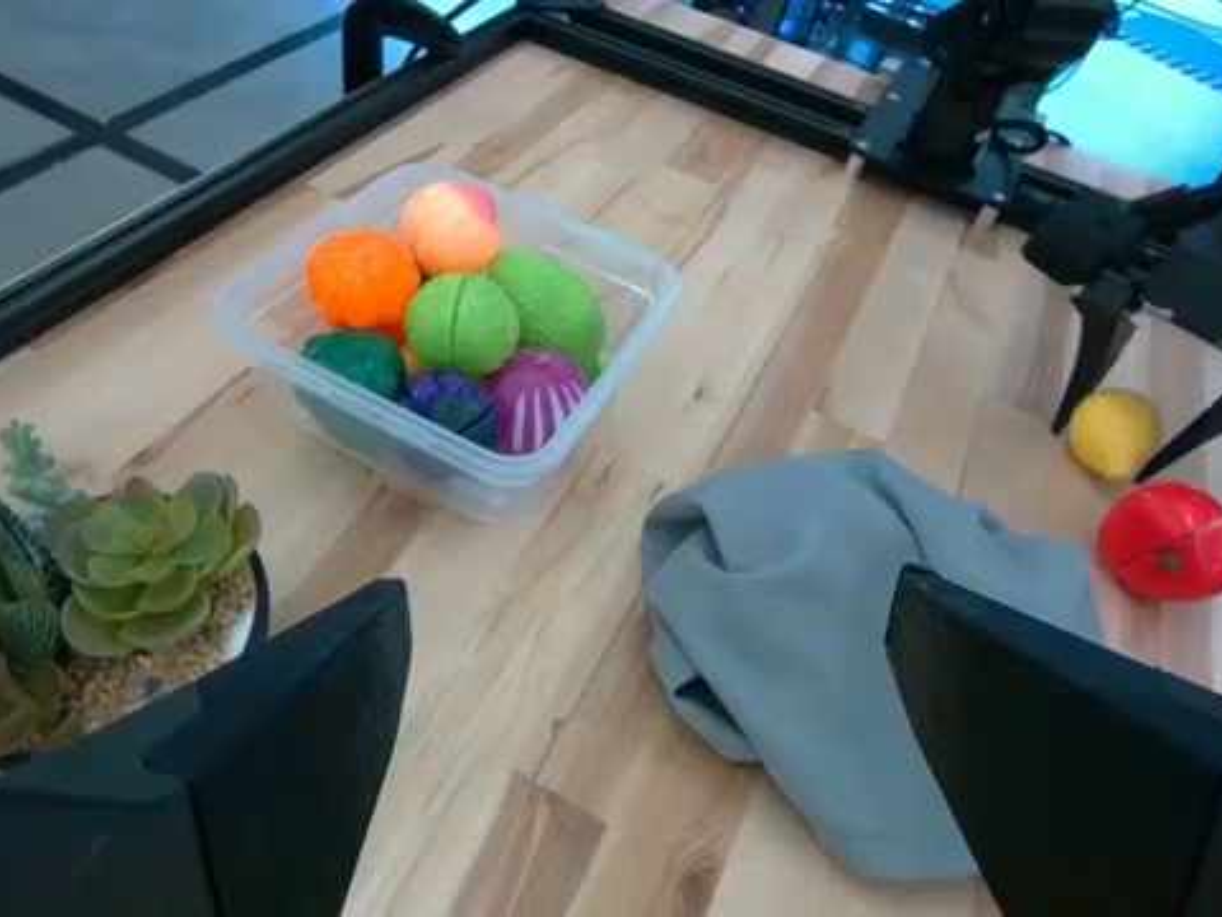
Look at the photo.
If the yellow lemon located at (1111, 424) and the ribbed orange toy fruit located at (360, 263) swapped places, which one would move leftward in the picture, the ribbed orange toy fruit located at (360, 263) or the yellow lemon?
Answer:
the yellow lemon
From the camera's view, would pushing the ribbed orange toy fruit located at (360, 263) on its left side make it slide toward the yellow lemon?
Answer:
yes
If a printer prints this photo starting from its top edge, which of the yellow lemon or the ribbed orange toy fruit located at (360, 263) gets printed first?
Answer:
the ribbed orange toy fruit
